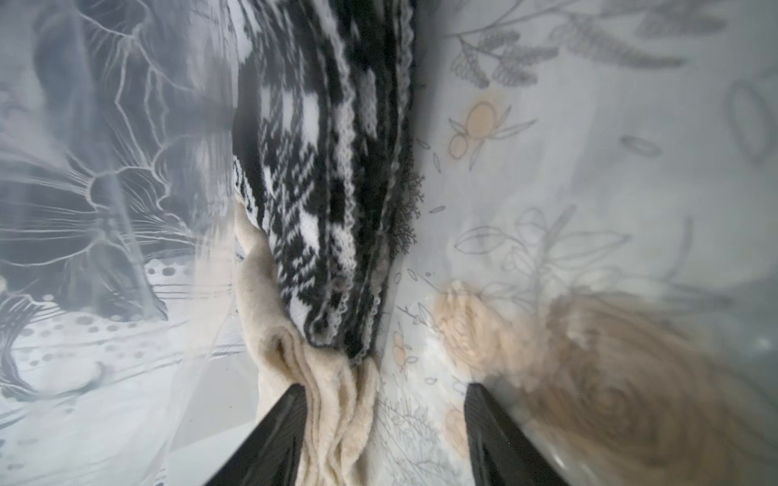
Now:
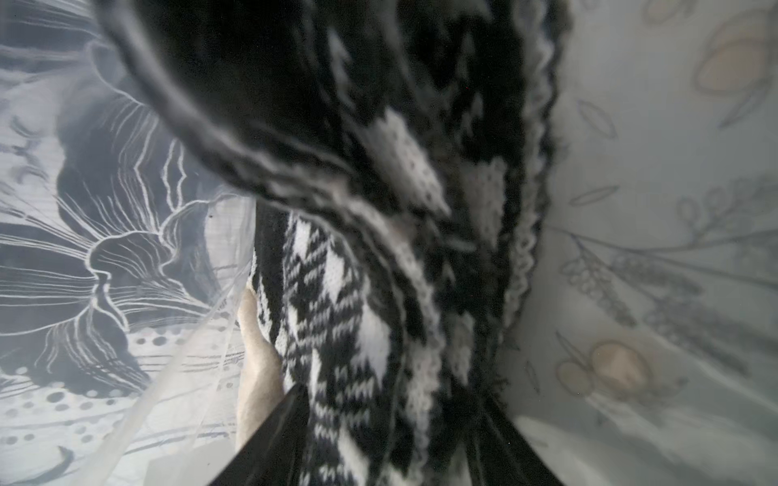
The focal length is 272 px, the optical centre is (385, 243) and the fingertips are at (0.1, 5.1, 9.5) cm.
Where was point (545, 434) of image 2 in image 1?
[444, 200]
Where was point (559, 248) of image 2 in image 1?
[450, 50]
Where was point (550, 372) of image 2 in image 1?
[446, 152]
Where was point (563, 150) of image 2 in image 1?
out of view
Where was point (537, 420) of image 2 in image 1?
[440, 193]
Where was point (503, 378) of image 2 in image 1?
[421, 176]
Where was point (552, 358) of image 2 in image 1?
[447, 140]
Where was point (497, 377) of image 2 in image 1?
[417, 179]
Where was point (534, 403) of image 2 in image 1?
[438, 182]
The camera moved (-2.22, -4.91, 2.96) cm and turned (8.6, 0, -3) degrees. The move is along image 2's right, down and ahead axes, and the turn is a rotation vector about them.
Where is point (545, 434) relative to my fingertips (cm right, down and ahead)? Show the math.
Match in image 1: (444, 200)
Lens distortion: small, but non-square pixels can throw off triangulation
Depth ≈ 7.7 cm
Right of the camera ≈ 4.5 cm
Down from the camera ≈ 5.0 cm
From the fingertips = (right, down, depth) - fingertips = (4.5, 5.0, 7.7) - (0.1, 5.1, 9.5) = (4.4, -0.1, -1.8) cm
Between the fingers? maybe
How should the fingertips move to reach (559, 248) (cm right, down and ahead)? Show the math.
Match in image 1: (450, 50)
Lens distortion: small, but non-square pixels can throw off triangulation
Depth ≈ 7.6 cm
Right of the camera = (x - centre x) × depth / focal length = (559 - 385) × 7.6 / 272 = 4.9 cm
Down from the camera = (y - centre y) × depth / focal length = (248 - 243) × 7.6 / 272 = 0.1 cm
From the fingertips = (right, down, depth) - fingertips = (4.9, 0.1, 7.6) - (0.1, 5.1, 9.5) = (4.8, -5.0, -1.9) cm
Between the fingers? no
